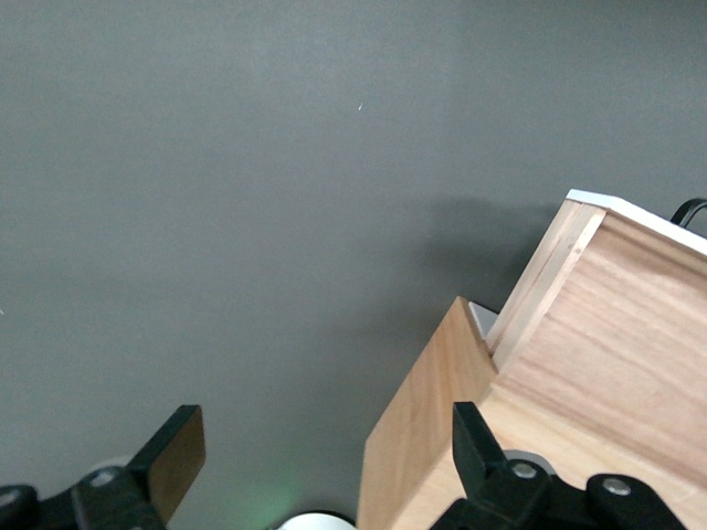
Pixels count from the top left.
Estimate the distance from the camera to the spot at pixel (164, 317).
About 58.5 cm from the camera.
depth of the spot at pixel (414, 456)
It's about 41.1 cm away.
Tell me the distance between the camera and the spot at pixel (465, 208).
Depth: 50.1 cm.
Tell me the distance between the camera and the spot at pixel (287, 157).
About 50.3 cm.
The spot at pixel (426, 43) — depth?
45.2 cm.
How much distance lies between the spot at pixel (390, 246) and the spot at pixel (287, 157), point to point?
My estimate is 16.2 cm.
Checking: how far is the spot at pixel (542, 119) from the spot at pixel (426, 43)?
Close to 15.0 cm.
